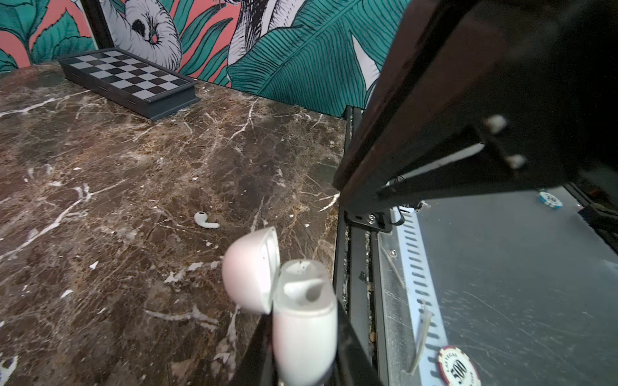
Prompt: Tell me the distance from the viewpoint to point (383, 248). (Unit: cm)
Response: Point (383, 248) sits about 30.6 centimetres away.

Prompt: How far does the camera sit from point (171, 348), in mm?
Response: It's roughly 194 millimetres from the lens.

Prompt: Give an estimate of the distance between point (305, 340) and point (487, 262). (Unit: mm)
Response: It comes to 383 millimetres.

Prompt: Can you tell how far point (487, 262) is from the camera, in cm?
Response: Around 32.1 centimetres.

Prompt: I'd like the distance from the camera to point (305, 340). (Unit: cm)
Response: The camera is 6.2 centimetres from point (305, 340).

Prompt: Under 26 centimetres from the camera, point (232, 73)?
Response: No.

